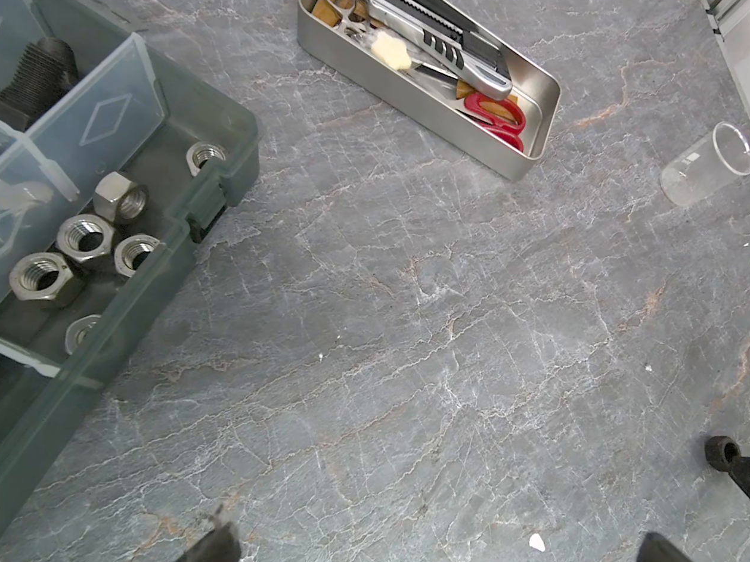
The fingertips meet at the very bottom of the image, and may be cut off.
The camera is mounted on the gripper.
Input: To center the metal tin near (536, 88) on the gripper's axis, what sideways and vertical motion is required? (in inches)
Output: right 3.6 in; up 4.0 in
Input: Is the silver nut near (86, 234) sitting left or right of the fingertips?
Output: left
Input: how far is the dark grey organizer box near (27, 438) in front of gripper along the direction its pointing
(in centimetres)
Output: 6.2 cm
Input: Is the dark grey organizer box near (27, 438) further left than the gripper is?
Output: yes
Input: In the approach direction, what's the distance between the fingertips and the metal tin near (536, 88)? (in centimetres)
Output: 32.9 cm
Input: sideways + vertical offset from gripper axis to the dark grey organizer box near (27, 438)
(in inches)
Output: left 6.3 in; down 0.9 in
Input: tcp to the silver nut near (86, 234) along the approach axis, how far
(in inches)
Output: 6.0 in
